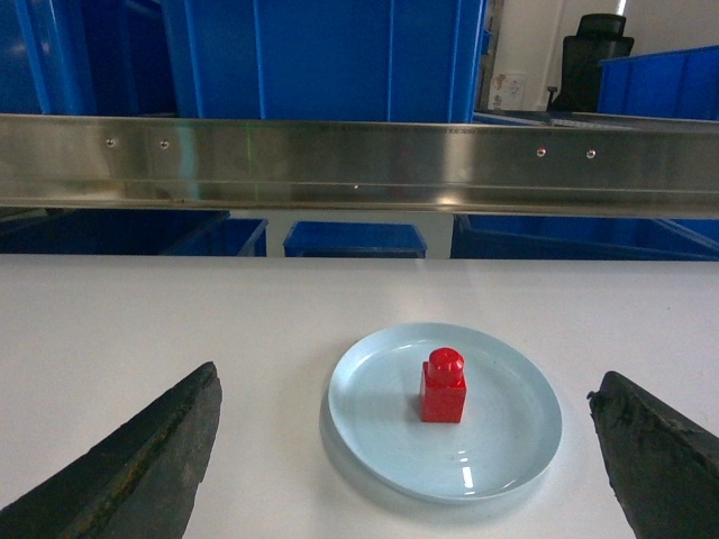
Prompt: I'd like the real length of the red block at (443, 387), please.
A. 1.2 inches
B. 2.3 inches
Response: B

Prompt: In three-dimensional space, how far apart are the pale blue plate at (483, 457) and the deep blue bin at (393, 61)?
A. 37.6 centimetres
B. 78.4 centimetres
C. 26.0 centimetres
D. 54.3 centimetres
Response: A

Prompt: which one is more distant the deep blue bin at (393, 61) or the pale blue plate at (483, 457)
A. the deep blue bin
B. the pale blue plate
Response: A

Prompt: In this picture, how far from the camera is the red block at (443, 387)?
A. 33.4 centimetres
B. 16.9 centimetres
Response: A

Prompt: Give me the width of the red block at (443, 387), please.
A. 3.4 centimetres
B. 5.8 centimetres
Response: A

